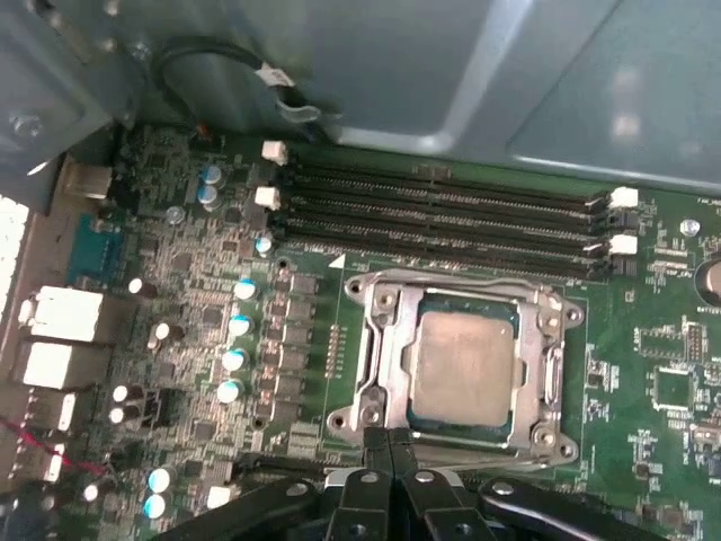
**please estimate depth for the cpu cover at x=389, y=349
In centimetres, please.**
18.0 cm

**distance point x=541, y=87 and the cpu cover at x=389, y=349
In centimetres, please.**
10.9 cm

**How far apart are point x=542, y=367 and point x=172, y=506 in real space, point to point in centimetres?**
15.7 cm

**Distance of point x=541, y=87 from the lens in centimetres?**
14.7 cm

